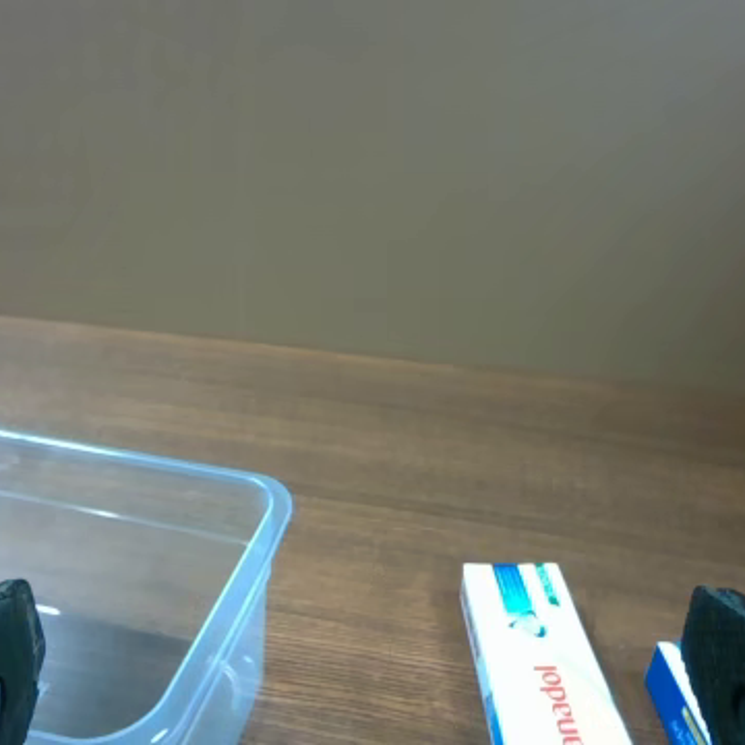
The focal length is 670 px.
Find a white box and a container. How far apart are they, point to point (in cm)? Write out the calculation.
White box: pixel (549, 704), depth ≈ 27.9 cm
Container: pixel (135, 534), depth ≈ 30.4 cm
Difference across the image ≈ 19.3 cm
Depth difference = 30.4 − 27.9 = 2.5 cm
Total distance = √(difference across the image² + depth difference²) = √(19.3² + 2.5²) = 19.5 cm
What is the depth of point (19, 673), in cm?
8.8
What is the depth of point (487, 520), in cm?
42.8
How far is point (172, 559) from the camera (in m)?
0.37
